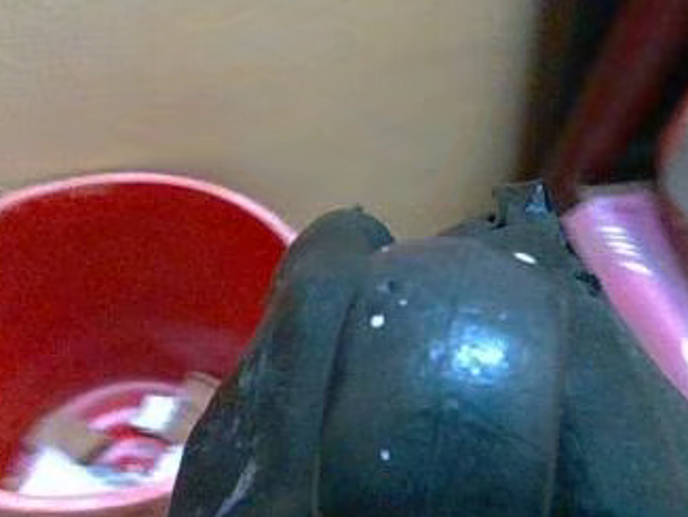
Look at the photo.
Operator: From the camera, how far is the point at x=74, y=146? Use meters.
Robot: 0.655
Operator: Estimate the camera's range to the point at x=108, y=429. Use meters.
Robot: 0.813
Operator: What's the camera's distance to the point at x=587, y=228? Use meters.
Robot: 0.650
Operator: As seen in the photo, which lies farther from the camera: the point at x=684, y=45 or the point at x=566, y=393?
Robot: point at x=684, y=45
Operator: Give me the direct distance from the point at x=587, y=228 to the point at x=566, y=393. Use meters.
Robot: 0.614
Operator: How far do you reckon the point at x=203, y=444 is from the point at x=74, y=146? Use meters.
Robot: 0.626
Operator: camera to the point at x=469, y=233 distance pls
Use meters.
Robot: 0.084
